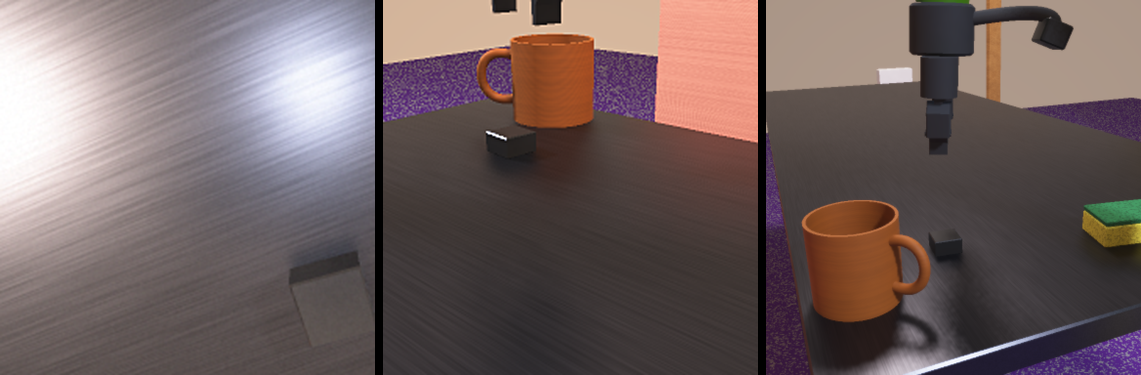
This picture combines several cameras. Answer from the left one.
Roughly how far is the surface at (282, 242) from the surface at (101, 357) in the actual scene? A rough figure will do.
Somewhere around 101 mm.
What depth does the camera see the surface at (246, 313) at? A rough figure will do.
Depth: 243 mm.
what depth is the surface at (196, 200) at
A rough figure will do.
It's roughly 233 mm from the lens.
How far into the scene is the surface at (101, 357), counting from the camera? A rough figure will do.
263 mm, roughly.
